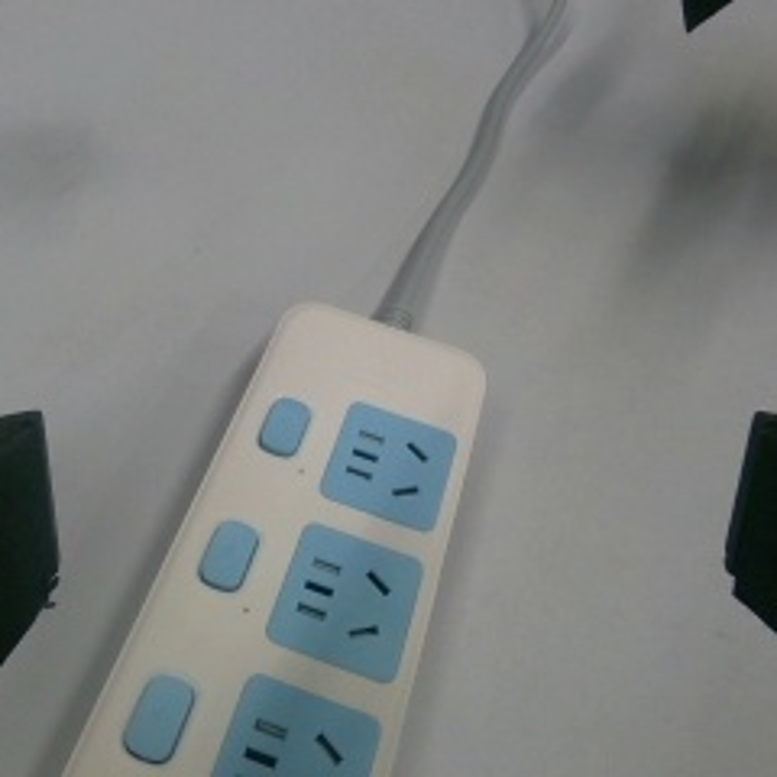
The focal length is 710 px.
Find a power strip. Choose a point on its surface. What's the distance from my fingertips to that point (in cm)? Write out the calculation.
Where the fingertips would meet: pixel (387, 435), depth ≈ 11.4 cm
Power strip: pixel (263, 675), depth ≈ 17.3 cm
Forward = object depth - fingertip depth = 17.3 - 11.4 = 5.9 cm
Right of the fingertips ≈ -2.5 cm
Down from the fingertips ≈ 6.3 cm
Total distance = √(forward² + right² + down²) = √(5.9² + (-2.5)² + 6.3²) = 9.0 cm
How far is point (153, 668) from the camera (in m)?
0.17
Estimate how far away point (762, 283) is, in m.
0.31
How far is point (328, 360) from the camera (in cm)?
22.6
